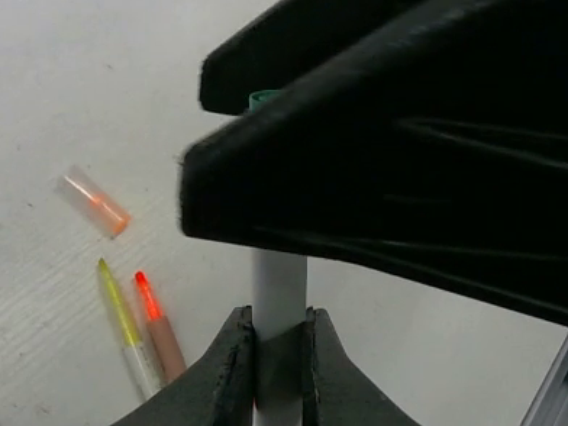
farther from camera: the spot at 423,41 or the spot at 387,5?
The spot at 387,5
Out of the pen @ 280,370 and the spot at 545,339, which one is the farther away?
The spot at 545,339
What's the z-distance of the spot at 105,307 from the camera in inches?
Roughly 11.0 inches
Along the viewing direction, how far away is the spot at 561,348 in inches?
Roughly 15.5 inches
Distance of the pen @ 280,370 relative to the spot at 105,307 in inches?
Roughly 6.9 inches
